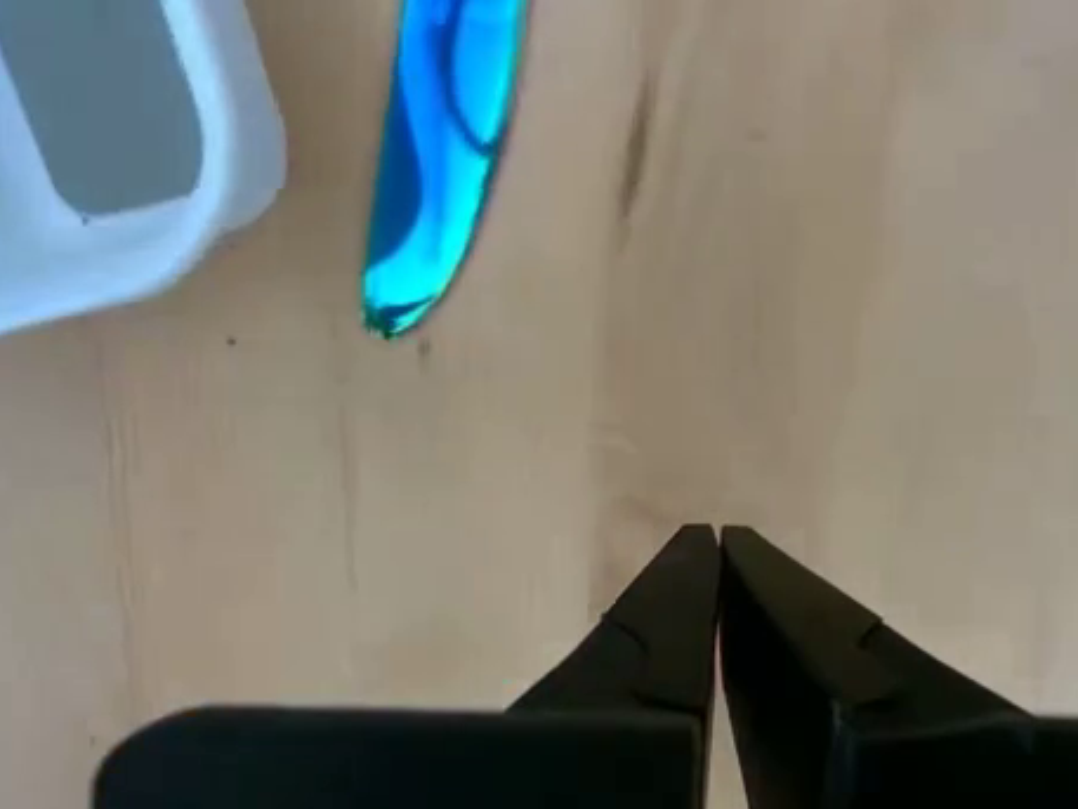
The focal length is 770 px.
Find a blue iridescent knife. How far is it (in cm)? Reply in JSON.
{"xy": [461, 34], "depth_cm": 12.8}
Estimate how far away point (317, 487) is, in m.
0.15
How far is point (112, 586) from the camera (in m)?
0.16
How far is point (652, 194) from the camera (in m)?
0.14
